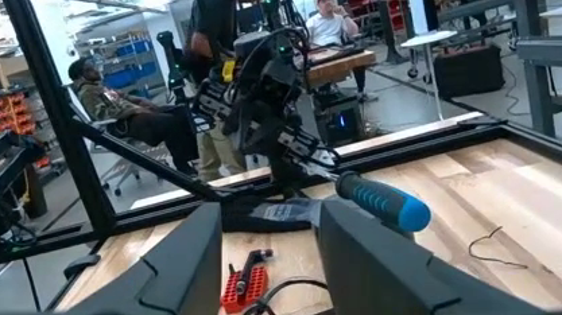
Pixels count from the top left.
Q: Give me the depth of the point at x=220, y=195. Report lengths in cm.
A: 78.7
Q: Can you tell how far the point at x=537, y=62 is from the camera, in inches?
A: 77.0
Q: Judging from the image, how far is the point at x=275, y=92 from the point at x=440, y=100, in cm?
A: 386.5
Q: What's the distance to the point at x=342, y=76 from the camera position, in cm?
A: 232.7
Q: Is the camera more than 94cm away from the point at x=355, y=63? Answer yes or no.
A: yes
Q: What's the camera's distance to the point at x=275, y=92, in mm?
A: 616
